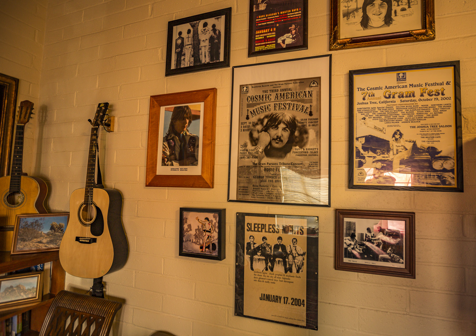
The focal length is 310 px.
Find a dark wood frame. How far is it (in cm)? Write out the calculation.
Position in the image: (457, 127)
Endpoints: (408, 189), (416, 64)
Size in pixels = √((416 - 408)² + (189 - 64)²) = 125 px
Actual size ≈ 56.3 cm
Distance = focal length · actual size / size in pixels = 310 · 56.3 / 125 = 139.6 cm
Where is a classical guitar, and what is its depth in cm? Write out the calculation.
Position in the image: (93, 221)
Endpoints: (92, 277), (99, 104)
Size in pixels = √((99 - 92)² + (277 - 104)²) = 173 px
Actual size ≈ 102.7 cm
Distance = focal length · actual size / size in pixels = 310 · 102.7 / 173 = 184.0 cm
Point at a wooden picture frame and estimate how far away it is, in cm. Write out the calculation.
Position in the image: (406, 128)
Endpoints: (403, 189), (409, 65)
Size in pixels = √((409 - 403)² + (189 - 65)²) = 124 px
Actual size ≈ 58.1 cm
Distance = focal length · actual size / size in pixels = 310 · 58.1 / 124 = 145.2 cm
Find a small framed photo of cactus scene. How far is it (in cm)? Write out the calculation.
Position in the image: (38, 232)
Endpoints: (12, 244), (69, 217)
Size in pixels = √((69 - 12)² + (244 - 217)²) = 63 px
Actual size ≈ 38.8 cm
Distance = focal length · actual size / size in pixels = 310 · 38.8 / 63 = 190.9 cm
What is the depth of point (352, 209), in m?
1.484
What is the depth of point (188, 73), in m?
1.879
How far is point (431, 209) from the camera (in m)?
1.391
